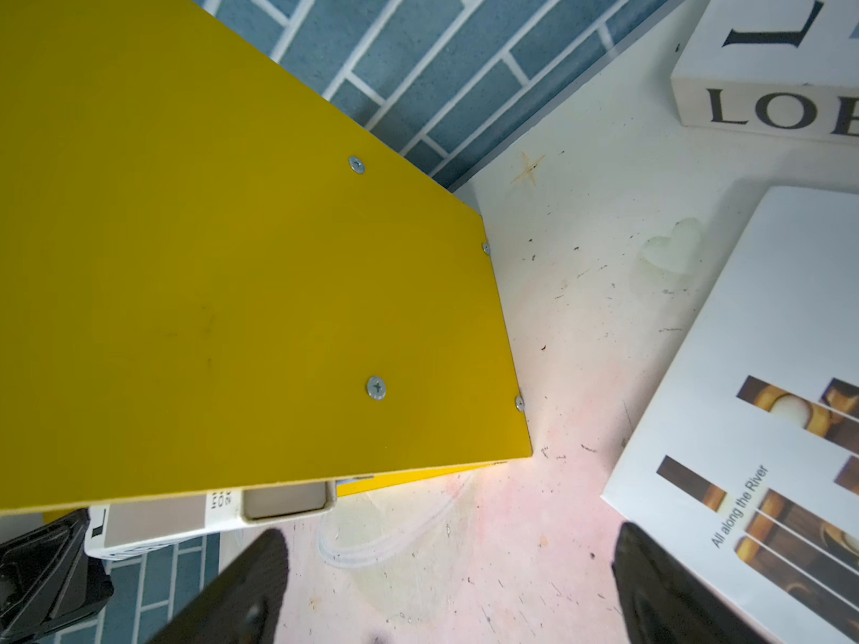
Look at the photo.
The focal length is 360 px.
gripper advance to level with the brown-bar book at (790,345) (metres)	0.081
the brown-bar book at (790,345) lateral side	right
